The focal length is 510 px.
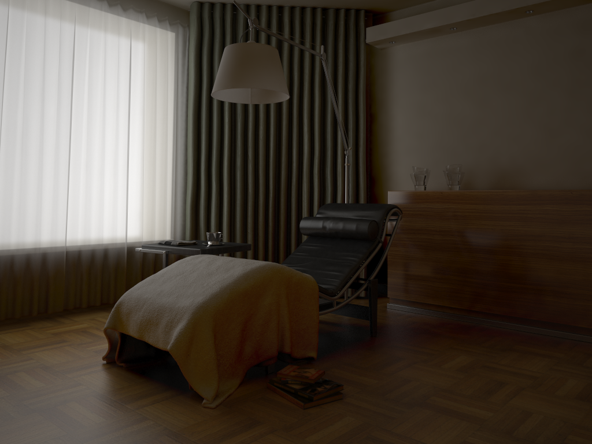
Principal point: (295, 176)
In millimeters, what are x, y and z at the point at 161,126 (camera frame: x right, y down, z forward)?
(-1103, -402, 4174)

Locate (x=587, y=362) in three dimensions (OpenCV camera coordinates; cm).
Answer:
(149, 96, 262)

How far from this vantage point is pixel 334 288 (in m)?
2.88

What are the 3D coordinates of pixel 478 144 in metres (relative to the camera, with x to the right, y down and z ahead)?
(1.40, -0.24, 3.92)

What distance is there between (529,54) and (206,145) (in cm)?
258

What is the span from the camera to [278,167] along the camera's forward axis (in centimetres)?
439

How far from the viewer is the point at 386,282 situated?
14.4 ft

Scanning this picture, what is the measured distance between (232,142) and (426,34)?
1.82 metres

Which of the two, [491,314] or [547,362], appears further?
[491,314]

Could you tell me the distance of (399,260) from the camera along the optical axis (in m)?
3.83

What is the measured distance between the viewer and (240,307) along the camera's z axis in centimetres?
228

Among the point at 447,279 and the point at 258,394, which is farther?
the point at 447,279

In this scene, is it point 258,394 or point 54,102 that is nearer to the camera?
point 258,394

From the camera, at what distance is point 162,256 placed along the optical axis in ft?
13.5

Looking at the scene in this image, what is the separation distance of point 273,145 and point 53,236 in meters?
1.81

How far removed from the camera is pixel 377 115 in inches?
178

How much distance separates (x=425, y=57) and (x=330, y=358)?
2667 mm

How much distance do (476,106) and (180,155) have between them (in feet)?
7.93

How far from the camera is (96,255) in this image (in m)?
3.72

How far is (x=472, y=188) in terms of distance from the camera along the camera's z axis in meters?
3.94

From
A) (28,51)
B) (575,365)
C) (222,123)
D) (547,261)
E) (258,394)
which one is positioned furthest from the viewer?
(222,123)

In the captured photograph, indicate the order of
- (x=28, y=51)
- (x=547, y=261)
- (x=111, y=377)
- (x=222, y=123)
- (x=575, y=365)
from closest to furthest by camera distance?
1. (x=111, y=377)
2. (x=575, y=365)
3. (x=547, y=261)
4. (x=28, y=51)
5. (x=222, y=123)

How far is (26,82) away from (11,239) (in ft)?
3.38
